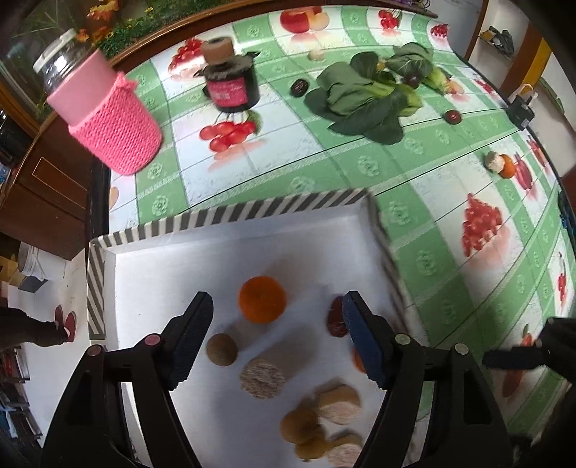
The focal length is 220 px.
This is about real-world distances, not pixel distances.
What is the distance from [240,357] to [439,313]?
163mm

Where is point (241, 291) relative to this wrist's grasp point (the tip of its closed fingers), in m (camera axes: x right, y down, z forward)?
(-0.022, 0.000, 0.005)

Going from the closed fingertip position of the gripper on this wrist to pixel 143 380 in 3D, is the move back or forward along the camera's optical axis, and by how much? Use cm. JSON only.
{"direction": "back", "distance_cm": 8.0}

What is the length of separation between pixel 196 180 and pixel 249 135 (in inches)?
2.80

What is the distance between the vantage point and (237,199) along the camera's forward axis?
0.617ft

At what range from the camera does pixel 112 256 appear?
0.161 m

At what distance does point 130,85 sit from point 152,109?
134 mm

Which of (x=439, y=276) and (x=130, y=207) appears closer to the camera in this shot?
(x=439, y=276)

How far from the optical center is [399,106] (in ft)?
0.581

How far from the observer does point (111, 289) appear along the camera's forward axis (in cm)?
15.3

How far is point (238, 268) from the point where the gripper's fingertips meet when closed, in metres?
0.044

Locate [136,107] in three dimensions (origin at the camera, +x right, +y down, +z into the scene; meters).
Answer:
(-0.142, -0.130, 0.163)

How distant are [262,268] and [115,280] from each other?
0.450ft

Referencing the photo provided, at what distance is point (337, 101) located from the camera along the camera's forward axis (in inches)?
7.68

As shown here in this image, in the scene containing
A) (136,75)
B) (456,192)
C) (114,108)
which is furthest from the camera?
(136,75)

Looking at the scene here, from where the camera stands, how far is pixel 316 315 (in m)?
0.148

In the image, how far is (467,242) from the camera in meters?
0.154

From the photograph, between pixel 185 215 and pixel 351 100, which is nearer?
pixel 185 215

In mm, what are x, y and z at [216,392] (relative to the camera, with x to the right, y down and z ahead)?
(-45, 117, 131)

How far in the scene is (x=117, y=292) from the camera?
0.513ft

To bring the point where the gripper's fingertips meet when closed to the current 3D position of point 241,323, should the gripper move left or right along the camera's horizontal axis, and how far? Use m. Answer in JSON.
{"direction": "left", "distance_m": 0.025}

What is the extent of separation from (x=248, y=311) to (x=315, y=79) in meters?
0.284

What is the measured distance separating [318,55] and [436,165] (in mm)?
232

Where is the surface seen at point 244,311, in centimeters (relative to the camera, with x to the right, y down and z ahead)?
(-2.0, 4.7, 13.2)

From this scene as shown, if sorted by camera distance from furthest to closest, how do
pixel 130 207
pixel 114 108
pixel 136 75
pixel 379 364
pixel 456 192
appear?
pixel 136 75 → pixel 130 207 → pixel 456 192 → pixel 114 108 → pixel 379 364

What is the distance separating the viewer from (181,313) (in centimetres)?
15.2
